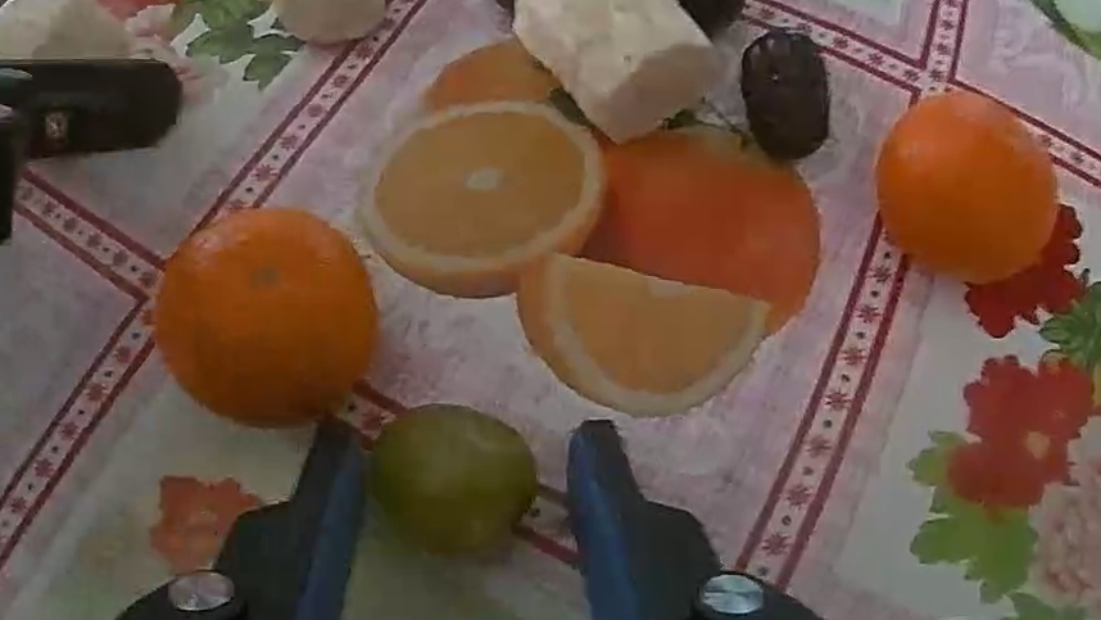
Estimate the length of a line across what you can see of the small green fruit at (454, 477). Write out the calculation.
Physical size ≈ 2.3 cm
Opposite edges: (454, 404), (454, 556)
Apparent size = 556 − 404 = 152 px
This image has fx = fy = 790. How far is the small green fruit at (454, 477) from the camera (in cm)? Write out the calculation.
Distance from the camera = focal length × physical size ÷ apparent size = 790 × 2.3 ÷ 152 = 12.0 cm
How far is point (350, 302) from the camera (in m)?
0.12
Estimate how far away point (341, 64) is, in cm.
17.5
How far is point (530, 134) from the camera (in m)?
0.16
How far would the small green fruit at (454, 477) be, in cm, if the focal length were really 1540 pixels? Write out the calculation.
Distance from the camera = focal length × physical size ÷ apparent size = 1540 × 2.3 ÷ 152 = 23.3 cm
